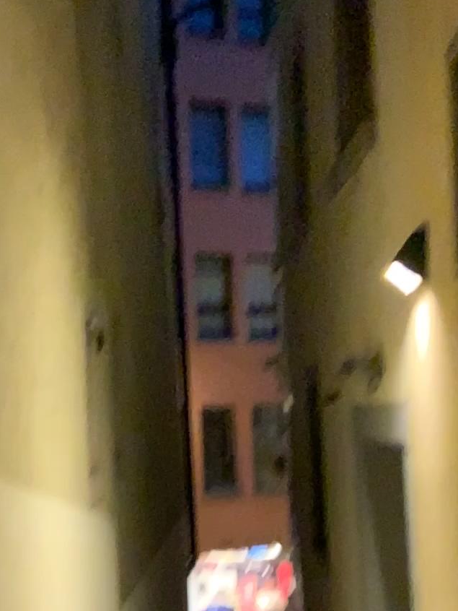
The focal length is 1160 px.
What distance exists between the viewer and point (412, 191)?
455 centimetres

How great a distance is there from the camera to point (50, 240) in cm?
408

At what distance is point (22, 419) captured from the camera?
3.54 metres

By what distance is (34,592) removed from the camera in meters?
3.63

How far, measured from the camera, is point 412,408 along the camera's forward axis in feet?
14.3

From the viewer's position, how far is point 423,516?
3702mm
